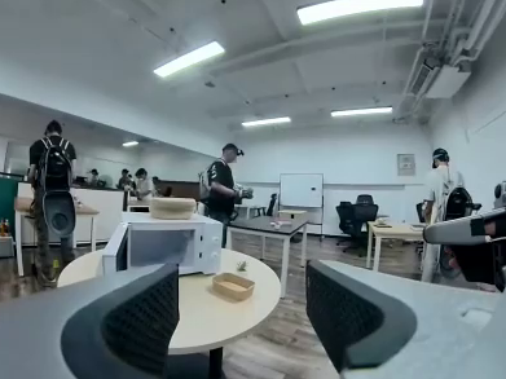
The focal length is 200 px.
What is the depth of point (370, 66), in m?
3.158
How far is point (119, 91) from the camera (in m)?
3.287
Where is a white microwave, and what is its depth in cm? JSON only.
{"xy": [162, 243], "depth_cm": 81.7}
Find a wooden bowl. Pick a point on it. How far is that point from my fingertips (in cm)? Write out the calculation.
Where the fingertips would meet: at (259, 255), depth ~ 11.0 cm
Wooden bowl: at (172, 208), depth ~ 85.9 cm
Forward = object depth - fingertip depth = 85.9 - 11.0 = 74.9 cm
Right of the fingertips ~ -34.6 cm
Down from the fingertips ~ 14.8 cm
Straight-line distance = sqrt(forward**2 + right**2 + down**2) = sqrt(74.9**2 + (-34.6)**2 + 14.8**2) = 83.8 cm
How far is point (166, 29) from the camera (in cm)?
282.1
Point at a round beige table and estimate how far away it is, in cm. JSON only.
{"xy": [203, 314], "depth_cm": 55.1}
